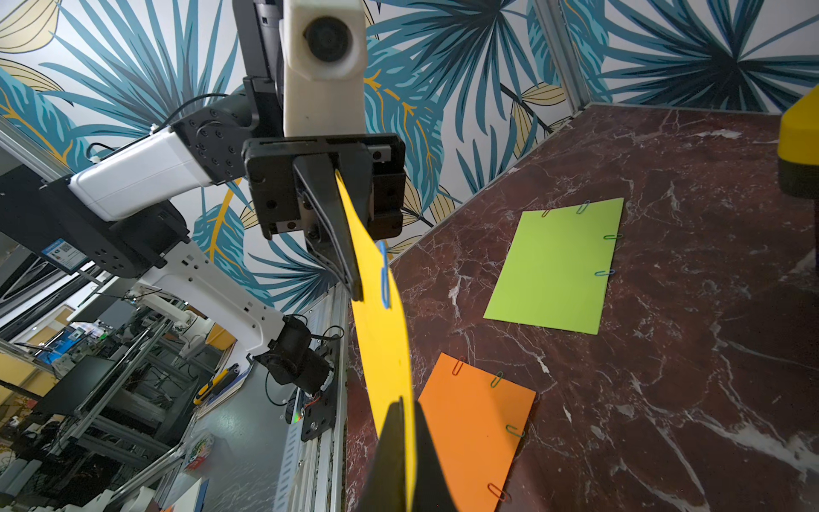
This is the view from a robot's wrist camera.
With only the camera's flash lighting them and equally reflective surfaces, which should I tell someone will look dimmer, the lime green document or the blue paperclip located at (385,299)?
The lime green document.
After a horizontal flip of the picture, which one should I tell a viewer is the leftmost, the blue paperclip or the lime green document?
The lime green document.
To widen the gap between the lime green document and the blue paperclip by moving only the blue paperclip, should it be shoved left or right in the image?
Left.
